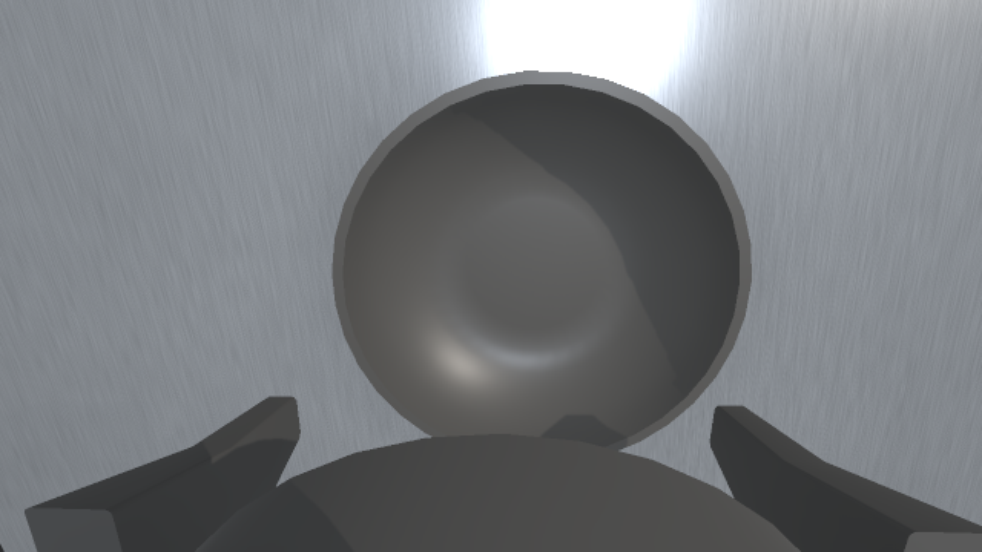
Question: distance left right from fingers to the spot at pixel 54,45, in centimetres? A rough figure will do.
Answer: Close to 14 cm to the left.

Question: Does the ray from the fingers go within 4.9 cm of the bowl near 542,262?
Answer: yes

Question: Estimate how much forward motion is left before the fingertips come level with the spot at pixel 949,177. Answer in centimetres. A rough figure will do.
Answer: 5 cm more.

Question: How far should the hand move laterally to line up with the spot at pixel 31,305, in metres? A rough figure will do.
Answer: Roughly 0.17 m to the left.

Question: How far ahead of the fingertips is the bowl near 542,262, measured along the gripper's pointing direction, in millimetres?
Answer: Still 49 mm.

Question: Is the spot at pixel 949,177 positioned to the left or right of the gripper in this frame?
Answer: right

